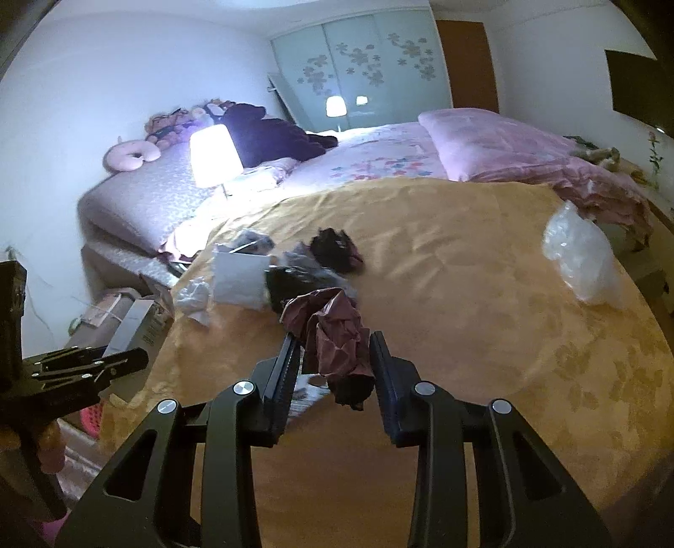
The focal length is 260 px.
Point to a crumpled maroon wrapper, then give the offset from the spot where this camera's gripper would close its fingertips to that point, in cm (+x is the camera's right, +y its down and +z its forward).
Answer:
(333, 337), offset (-0.2, -1.2, -2.6)

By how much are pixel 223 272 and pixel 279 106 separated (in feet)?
11.072

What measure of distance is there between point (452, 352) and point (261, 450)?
14.8 cm

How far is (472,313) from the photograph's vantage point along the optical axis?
189mm

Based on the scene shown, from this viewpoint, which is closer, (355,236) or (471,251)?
(471,251)

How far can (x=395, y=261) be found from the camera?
260mm

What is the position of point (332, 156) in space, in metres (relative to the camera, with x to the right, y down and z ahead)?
(-0.013, -0.666, 1.326)

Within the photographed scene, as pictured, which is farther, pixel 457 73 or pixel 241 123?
pixel 457 73

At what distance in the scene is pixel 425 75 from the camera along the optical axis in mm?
2439

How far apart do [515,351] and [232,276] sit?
9.20 inches

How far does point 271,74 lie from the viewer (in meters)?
2.508

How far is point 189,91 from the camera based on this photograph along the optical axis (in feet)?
4.483

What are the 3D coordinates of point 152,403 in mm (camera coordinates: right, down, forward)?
(-168, 116, 175)

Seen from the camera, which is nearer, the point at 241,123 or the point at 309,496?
the point at 309,496

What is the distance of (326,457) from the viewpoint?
0.130 meters

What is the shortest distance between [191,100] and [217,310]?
79.81 inches

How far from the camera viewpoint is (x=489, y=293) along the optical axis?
19.9cm

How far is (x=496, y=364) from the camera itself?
15.0 centimetres
